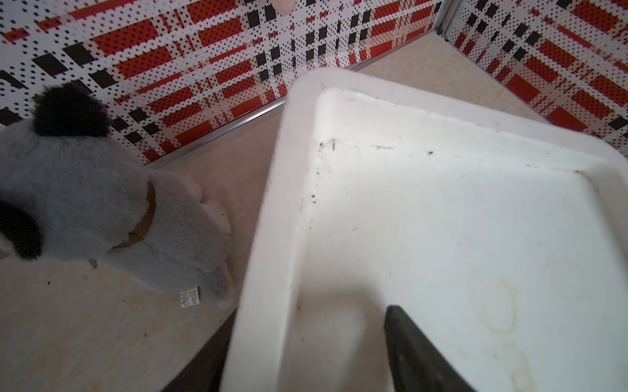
Query: How far off is the grey plush toy at (86, 206) from the hand's fingertips?
Result: The separation between the fingertips and the grey plush toy at (86, 206) measures 20.5 centimetres.
